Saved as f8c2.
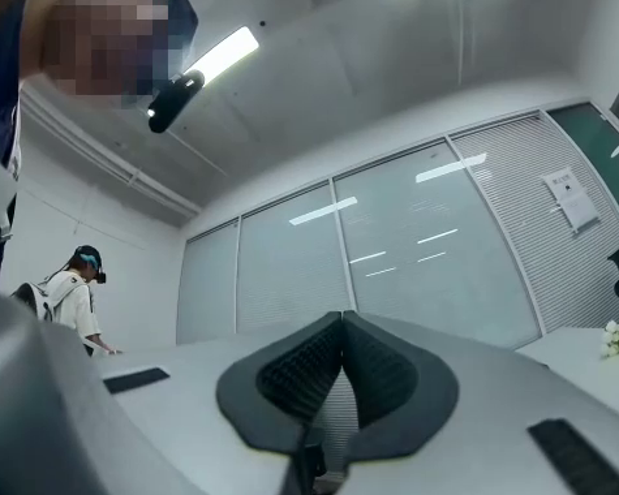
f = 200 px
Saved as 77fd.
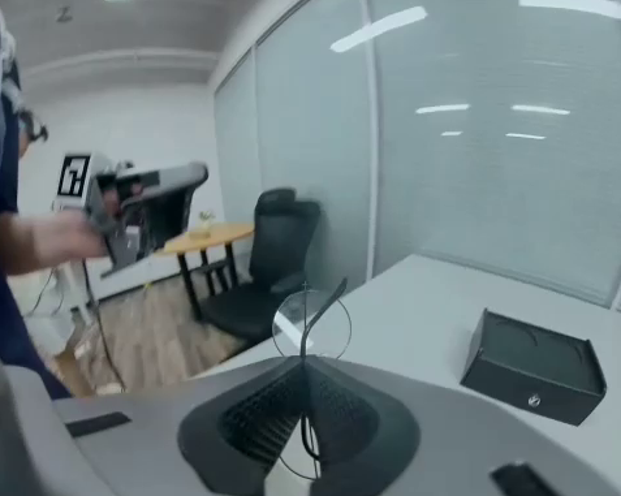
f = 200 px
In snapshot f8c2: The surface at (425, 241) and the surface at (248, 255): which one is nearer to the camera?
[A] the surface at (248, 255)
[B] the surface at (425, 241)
B
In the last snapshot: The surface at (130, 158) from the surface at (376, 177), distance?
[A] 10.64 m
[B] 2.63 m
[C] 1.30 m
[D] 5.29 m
B
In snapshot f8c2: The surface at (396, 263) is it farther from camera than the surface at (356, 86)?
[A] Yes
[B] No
B
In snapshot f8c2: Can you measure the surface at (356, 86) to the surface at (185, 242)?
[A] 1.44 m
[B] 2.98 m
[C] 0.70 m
B
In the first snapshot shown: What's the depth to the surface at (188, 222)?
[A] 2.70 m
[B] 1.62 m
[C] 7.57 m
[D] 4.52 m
A
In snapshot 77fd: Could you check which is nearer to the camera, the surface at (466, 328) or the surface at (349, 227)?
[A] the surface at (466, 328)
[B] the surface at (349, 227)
A
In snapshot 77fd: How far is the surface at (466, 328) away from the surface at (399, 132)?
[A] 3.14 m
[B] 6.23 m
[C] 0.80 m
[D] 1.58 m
C
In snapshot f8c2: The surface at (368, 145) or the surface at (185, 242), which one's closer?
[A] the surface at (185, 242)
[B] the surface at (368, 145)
B
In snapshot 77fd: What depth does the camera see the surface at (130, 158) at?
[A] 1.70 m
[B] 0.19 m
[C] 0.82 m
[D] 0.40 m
A
